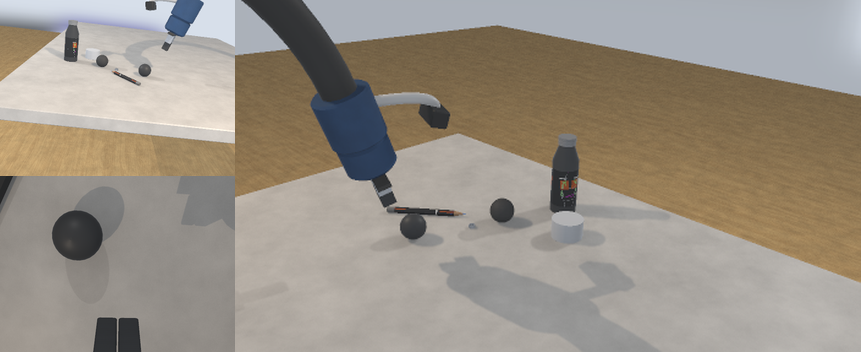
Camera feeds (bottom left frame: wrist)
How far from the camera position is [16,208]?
19.7 cm

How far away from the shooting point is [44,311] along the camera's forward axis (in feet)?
0.715

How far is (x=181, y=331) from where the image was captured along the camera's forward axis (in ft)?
0.691

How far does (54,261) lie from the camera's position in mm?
205

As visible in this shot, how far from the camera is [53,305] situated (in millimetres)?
216

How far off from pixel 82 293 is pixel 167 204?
11.2cm

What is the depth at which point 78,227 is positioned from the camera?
0.159 meters

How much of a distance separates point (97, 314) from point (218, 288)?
4.54 inches

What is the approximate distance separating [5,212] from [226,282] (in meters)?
0.207

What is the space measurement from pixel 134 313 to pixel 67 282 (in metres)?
0.070

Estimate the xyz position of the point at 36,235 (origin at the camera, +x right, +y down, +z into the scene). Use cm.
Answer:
(-7.4, -2.6, 20.1)

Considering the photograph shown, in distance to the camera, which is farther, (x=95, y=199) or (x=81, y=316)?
(x=81, y=316)

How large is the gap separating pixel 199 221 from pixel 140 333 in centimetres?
11.7

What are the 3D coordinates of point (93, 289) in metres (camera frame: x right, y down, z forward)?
(-0.023, 0.024, 0.208)

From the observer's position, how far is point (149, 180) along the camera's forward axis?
18.3 centimetres

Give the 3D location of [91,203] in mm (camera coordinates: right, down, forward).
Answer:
(-22, -52, 191)

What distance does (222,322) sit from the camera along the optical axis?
0.673 ft

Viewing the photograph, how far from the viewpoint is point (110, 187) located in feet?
0.612

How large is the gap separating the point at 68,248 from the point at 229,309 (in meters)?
0.154
